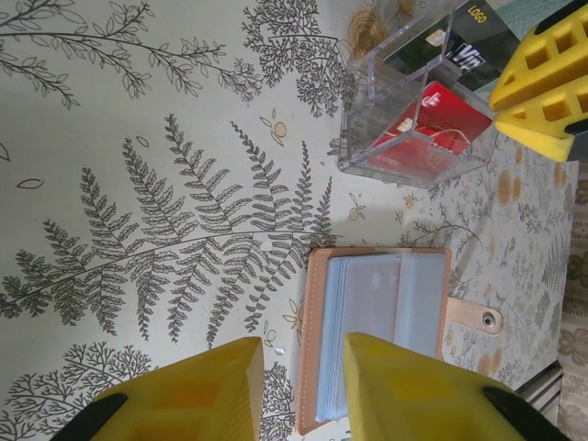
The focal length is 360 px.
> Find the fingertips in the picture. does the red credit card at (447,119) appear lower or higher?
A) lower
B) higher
B
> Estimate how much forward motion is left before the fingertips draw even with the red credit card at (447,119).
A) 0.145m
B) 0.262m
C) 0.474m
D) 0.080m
A
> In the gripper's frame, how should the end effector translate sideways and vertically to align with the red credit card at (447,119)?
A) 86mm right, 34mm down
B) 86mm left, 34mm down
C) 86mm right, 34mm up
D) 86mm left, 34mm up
C
